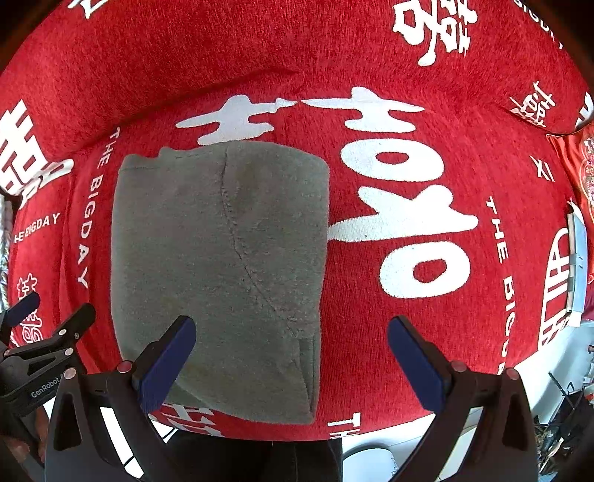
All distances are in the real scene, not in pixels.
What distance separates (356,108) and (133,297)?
14.08 inches

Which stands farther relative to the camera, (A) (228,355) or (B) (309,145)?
(B) (309,145)

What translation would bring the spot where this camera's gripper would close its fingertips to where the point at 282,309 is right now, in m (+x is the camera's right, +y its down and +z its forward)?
(-0.009, 0.007, 0.043)

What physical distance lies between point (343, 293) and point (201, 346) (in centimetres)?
14.2

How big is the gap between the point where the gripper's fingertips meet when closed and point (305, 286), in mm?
49

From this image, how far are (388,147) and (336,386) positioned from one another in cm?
28.9

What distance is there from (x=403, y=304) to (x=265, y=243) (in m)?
0.154

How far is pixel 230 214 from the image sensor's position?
0.191 m

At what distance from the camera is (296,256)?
0.183m

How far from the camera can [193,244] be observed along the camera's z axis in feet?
0.612

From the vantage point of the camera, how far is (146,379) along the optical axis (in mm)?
57

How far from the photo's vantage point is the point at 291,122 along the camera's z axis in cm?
26.0

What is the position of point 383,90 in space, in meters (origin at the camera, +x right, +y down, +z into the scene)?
(0.145, -0.260, 0.275)

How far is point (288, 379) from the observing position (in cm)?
17.4

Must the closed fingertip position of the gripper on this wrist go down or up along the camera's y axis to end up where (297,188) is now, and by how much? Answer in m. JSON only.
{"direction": "up", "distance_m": 0.094}

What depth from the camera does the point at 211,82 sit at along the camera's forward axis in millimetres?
240

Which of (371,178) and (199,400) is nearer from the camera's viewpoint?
(199,400)

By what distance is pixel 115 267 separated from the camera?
0.190 meters

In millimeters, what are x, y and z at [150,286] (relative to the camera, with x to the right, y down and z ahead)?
(-132, 31, 181)

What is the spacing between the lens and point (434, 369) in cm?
6.2

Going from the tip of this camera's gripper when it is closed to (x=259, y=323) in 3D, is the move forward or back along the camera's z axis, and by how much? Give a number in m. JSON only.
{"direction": "forward", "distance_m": 0.046}

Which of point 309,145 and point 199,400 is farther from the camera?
point 309,145

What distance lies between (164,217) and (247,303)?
0.381ft

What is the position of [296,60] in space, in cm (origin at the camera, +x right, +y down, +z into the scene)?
(0.5, -26.5, 23.2)

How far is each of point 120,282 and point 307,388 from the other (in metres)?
0.212
